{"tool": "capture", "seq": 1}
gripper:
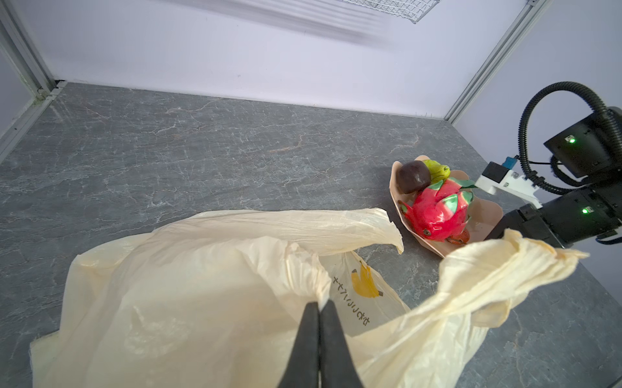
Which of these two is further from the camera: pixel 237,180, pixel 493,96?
pixel 493,96
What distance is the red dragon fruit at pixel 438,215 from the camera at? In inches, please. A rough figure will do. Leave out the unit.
14
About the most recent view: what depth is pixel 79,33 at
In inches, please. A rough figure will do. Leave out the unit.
17
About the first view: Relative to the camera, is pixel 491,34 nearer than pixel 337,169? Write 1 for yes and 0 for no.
0
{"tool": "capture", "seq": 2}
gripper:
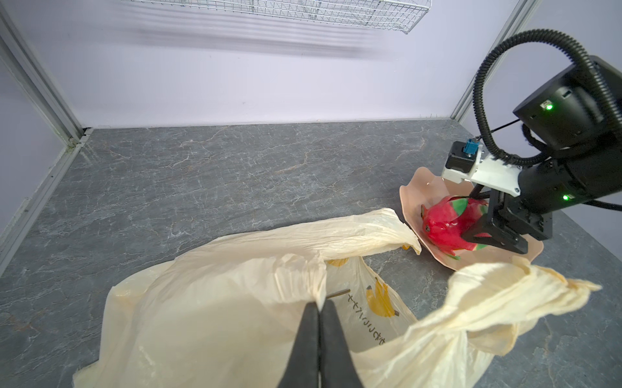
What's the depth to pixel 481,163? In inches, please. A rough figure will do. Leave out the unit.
12
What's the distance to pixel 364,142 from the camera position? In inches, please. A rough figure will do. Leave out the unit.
25
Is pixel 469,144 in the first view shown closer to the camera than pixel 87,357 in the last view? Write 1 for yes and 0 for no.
0
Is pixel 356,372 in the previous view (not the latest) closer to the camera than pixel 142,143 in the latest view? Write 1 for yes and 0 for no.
1
